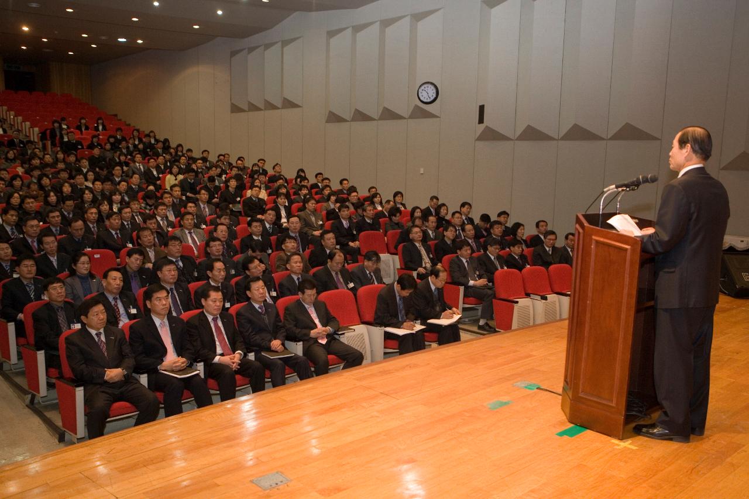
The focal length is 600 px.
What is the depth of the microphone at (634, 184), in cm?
229.5
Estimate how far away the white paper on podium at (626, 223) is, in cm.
213.1
